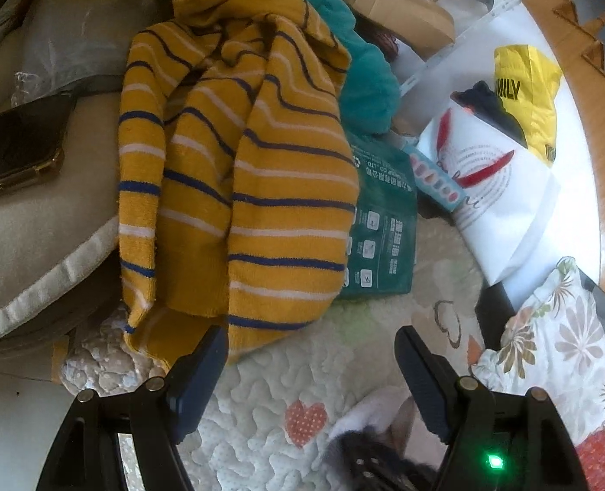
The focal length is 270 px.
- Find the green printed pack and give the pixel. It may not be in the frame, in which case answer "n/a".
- (380, 227)
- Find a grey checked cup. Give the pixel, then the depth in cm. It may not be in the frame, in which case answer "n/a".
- n/a
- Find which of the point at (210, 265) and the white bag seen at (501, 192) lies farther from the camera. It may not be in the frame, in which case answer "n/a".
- The white bag seen at (501, 192).
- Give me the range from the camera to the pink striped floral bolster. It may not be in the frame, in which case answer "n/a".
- n/a
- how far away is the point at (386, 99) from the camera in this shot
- Roughly 32.1 cm.
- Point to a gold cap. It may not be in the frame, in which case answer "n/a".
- n/a
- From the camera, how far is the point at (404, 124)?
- Roughly 62.5 cm.
